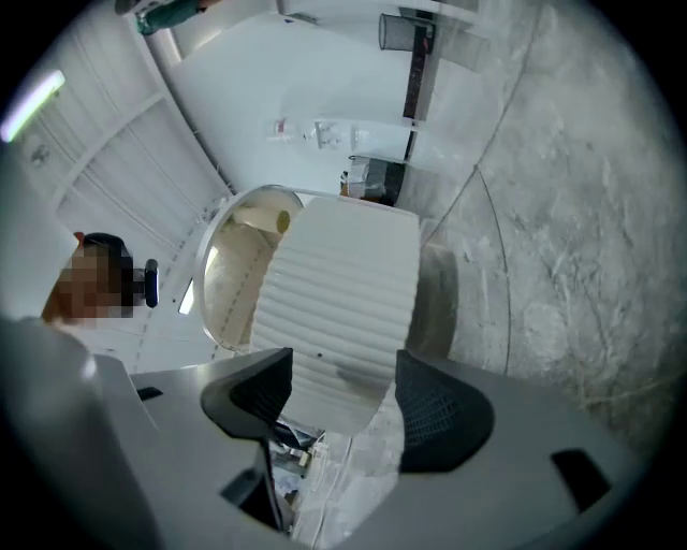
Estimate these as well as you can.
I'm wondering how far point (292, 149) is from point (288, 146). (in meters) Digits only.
0.06
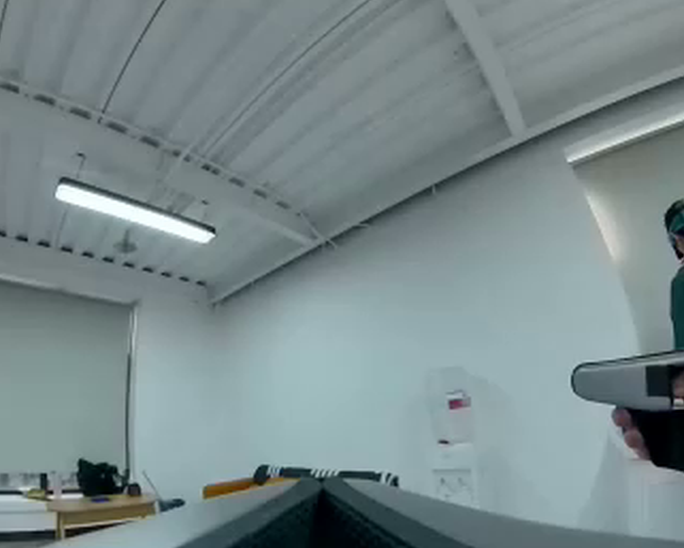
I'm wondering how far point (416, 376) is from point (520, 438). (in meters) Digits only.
0.79
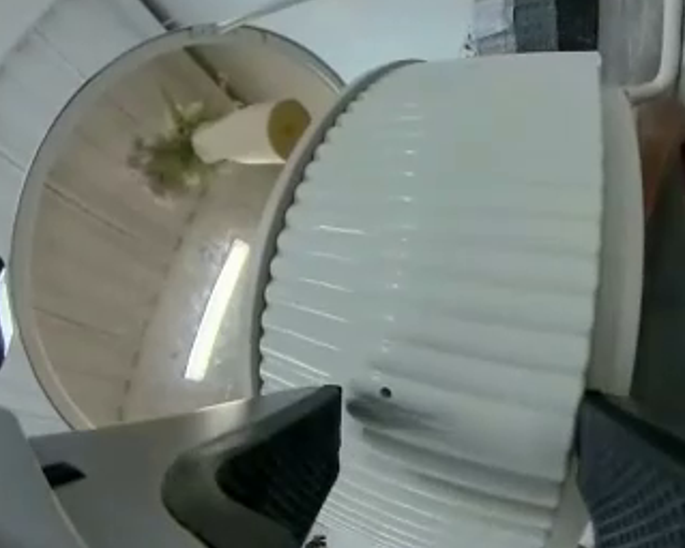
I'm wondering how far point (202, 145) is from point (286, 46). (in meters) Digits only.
0.27
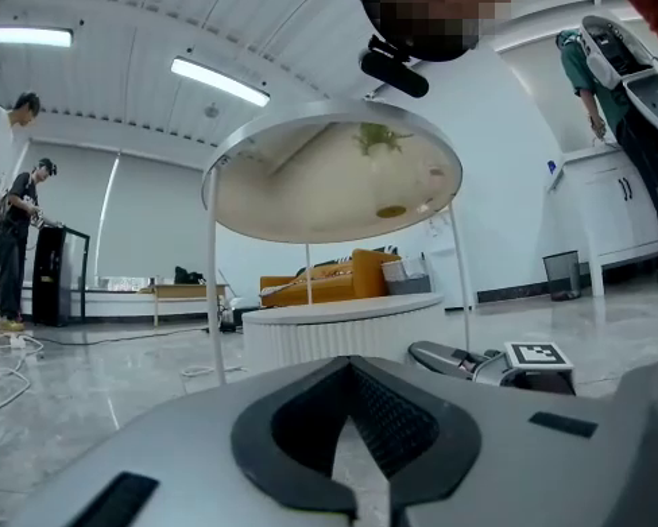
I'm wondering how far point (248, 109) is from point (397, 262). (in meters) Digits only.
2.78
